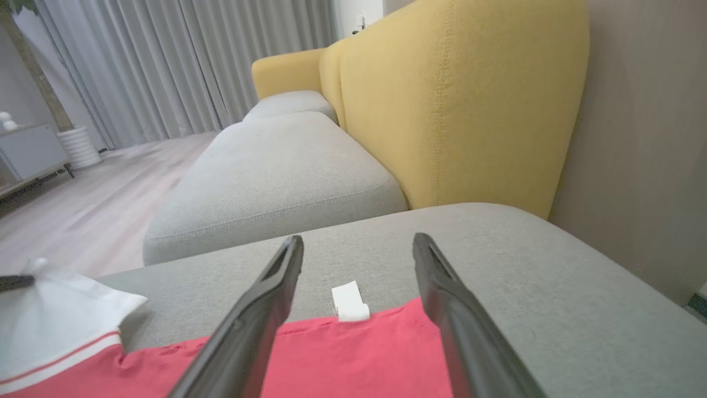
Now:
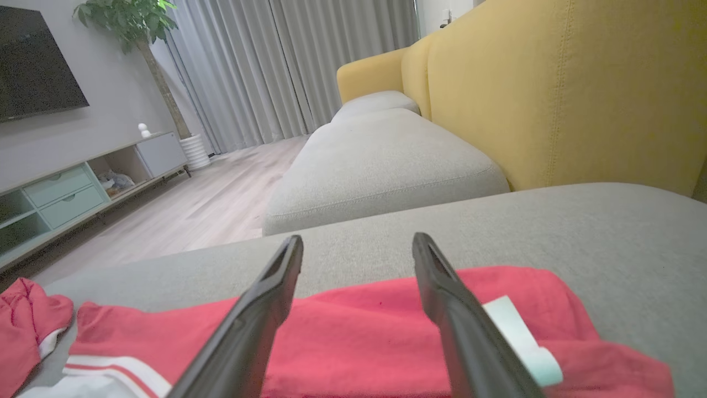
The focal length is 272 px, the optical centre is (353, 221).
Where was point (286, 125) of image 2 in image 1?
[196, 119]
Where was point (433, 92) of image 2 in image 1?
[346, 97]
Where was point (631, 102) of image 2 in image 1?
[498, 129]
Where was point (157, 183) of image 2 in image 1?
[28, 186]
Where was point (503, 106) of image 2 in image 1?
[397, 124]
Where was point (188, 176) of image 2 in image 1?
[70, 176]
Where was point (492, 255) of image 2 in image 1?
[360, 293]
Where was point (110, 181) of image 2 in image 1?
out of view
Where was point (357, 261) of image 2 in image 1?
[223, 308]
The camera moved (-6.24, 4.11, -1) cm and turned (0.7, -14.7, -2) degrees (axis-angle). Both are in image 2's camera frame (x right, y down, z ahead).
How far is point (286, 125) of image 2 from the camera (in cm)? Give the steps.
Match in image 1: (196, 119)
Lens distortion: small
Corrected for the turn = (196, 119) rotated by (-0.7, 14.7, 2) degrees = (282, 129)
Disparity in x = 282 − 286 = -4 px, too small to triangulate
Depth by eye ≈ 357.7 cm
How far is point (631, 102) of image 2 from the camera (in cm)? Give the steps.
Match in image 1: (498, 129)
Lens distortion: too large to triangulate
Depth by eye ≈ 39.7 cm
